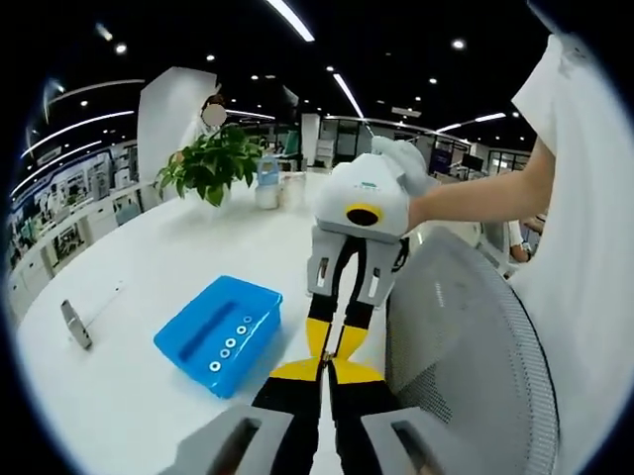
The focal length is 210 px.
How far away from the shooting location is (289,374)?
0.080 m

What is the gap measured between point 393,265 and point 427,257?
195 mm

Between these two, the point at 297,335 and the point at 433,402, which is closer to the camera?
the point at 433,402

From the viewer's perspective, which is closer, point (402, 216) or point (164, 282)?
point (402, 216)

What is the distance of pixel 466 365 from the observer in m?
0.179

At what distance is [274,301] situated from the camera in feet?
0.939

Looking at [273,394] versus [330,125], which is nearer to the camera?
[273,394]

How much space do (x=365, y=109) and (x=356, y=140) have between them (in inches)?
36.96

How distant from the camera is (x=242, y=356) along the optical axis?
20.5cm

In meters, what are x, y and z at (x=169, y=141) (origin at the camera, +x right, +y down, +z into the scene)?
(-1.946, -1.413, 1.682)

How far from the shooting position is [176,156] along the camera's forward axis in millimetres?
499

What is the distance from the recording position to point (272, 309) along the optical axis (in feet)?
0.860

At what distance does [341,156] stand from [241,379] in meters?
5.896

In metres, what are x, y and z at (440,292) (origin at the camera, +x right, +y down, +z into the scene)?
(0.163, 0.053, 0.276)

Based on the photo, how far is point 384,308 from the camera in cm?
34.6

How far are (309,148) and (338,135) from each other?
88.6 centimetres

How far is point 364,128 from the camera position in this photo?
4810mm
